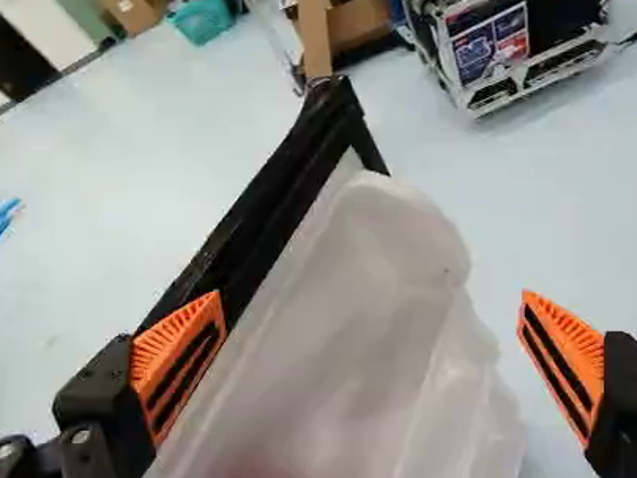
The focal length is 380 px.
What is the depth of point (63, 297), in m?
1.72
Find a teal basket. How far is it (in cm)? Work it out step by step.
Pixel: (202, 18)
Edge pixels: (180, 29), (225, 6)
Size in the image = √((225 - 180)² + (29 - 6)²) = 51 px
Physical size ≈ 47.4 cm
Depth = focal length × physical size / size in the image = 380 × 47.4 / 51 = 353.2 cm
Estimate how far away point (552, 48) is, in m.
1.27
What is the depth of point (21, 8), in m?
4.66
